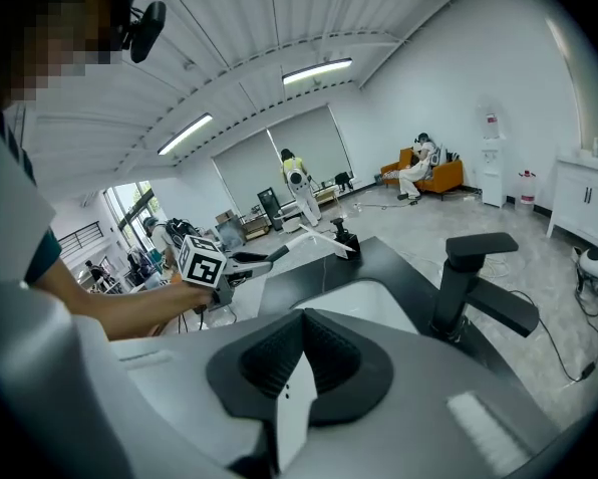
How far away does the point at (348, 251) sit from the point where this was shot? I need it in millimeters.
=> 497
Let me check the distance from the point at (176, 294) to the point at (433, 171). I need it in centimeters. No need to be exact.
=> 295
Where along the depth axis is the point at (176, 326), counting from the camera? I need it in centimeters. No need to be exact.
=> 186
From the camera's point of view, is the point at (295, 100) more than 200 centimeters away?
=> yes
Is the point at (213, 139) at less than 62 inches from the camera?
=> no
